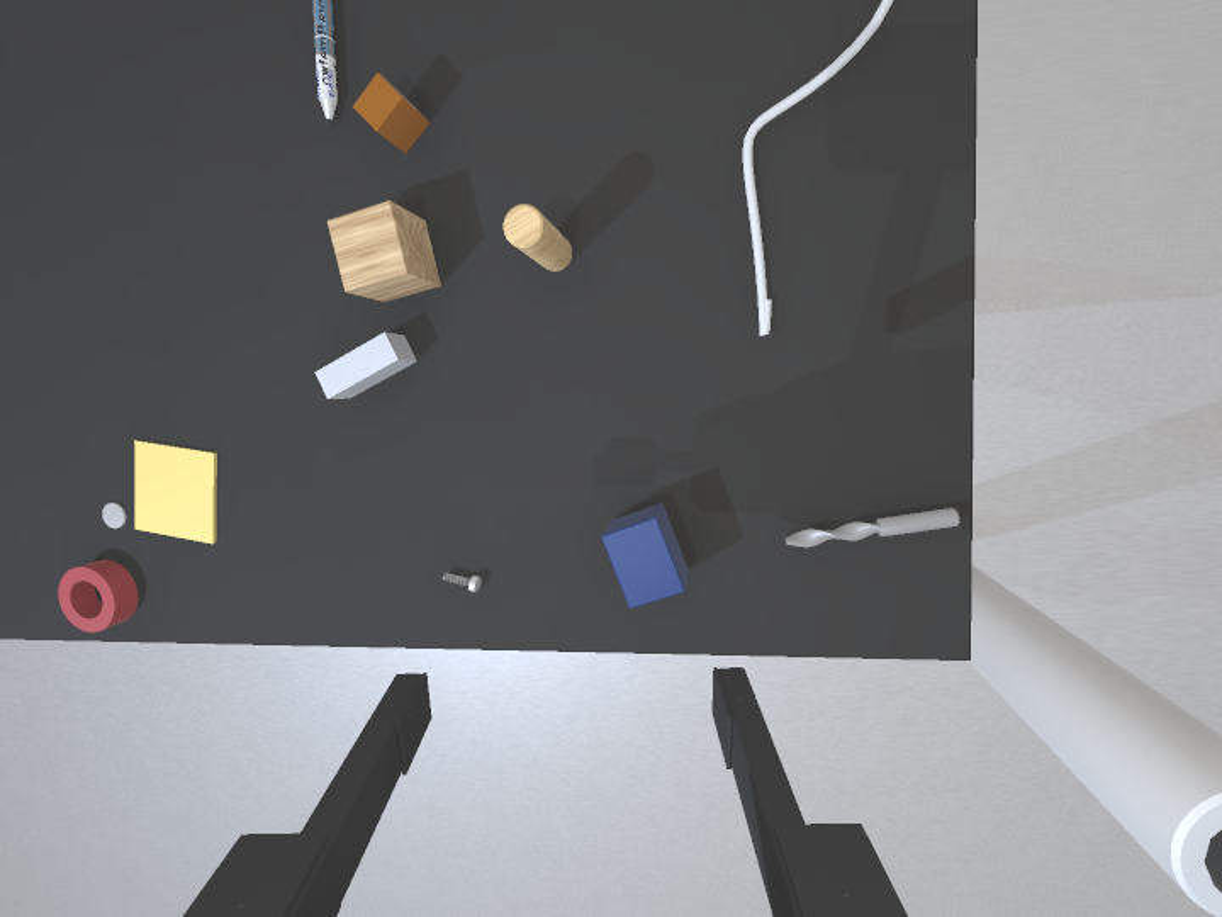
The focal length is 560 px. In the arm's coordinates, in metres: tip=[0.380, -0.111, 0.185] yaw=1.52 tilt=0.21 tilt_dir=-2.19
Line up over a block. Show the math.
Block: at (645, 556)
Spot straight below the gripper: (637, 549)
Gap right in the image ≈ 0.005 m
Gap up in the image ≈ -0.004 m
Image right, in the arm's axes = (cos(yaw), sin(yaw)) = (cos(1.52), sin(1.52)) = (0.051, 0.999)
Image up, in the arm's axes = (-sin(yaw), cos(yaw)) = (-0.999, 0.051)
Move = gap right × image right + gap up × image up = 0.005 × (0.051, 0.999) + (-0.004) × (-0.999, 0.051) = (0.004, 0.005) m
New position = tip + move = (0.380, -0.111) + (0.004, 0.005) = (0.384, -0.106) m
Length of the move = √(0.004² + 0.005²) = 0.006 m
Lined up to begin with (within 0.02 m)? 0.006 < 0.02, so yes
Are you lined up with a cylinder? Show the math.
Cylinder: at (537, 236)
Spot straight below the gripper: (637, 549)
Gap right in the image ≈ -0.050 m
Gap up in the image ≈ 0.181 m
Image right, in the arm's axes = (cos(yaw), sin(yaw)) = (cos(1.52), sin(1.52)) = (0.051, 0.999)
Image up, in the arm's axes = (-sin(yaw), cos(yaw)) = (-0.999, 0.051)
Move = gap right × image right + gap up × image up = -0.050 × (0.051, 0.999) + 0.181 × (-0.999, 0.051) = (-0.183, -0.041) m
New position = tip + move = (0.380, -0.111) + (-0.183, -0.041) = (0.197, -0.152) m
Length of the move = √((-0.183)² + (-0.041)²) = 0.188 m
Lined up (within 0.02 m)? 0.188 ≥ 0.02, so no
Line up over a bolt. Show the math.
Bolt: at (464, 581)
Spot straight below the gripper: (637, 549)
Gap right in the image ≈ -0.131 m
Gap up in the image ≈ -0.039 m
Image right, in the arm's axes = (cos(yaw), sin(yaw)) = (cos(1.52), sin(1.52)) = (0.051, 0.999)
Image up, in the arm's axes = (-sin(yaw), cos(yaw)) = (-0.999, 0.051)
Move = gap right × image right + gap up × image up = -0.131 × (0.051, 0.999) + (-0.039) × (-0.999, 0.051) = (0.032, -0.133) m
New position = tip + move = (0.380, -0.111) + (0.032, -0.133) = (0.412, -0.244) m
Length of the move = √(0.032² + (-0.133)²) = 0.137 m
Lined up to begin with (within 0.02 m)? 0.137 ≥ 0.02, so no
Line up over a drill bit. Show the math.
Drill bit: at (880, 527)
Spot straight below the gripper: (637, 549)
Gap right in the image ≈ 0.148 m
Gap up in the image ≈ 0.011 m
Image right, in the arm's axes = (cos(yaw), sin(yaw)) = (cos(1.52), sin(1.52)) = (0.051, 0.999)
Image up, in the arm's axes = (-sin(yaw), cos(yaw)) = (-0.999, 0.051)
Move = gap right × image right + gap up × image up = 0.148 × (0.051, 0.999) + 0.011 × (-0.999, 0.051) = (-0.003, 0.148) m
New position = tip + move = (0.380, -0.111) + (-0.003, 0.148) = (0.377, 0.037) m
Length of the move = √((-0.003)² + 0.148²) = 0.148 m
Lined up to begin with (within 0.02 m)? 0.148 ≥ 0.02, so no
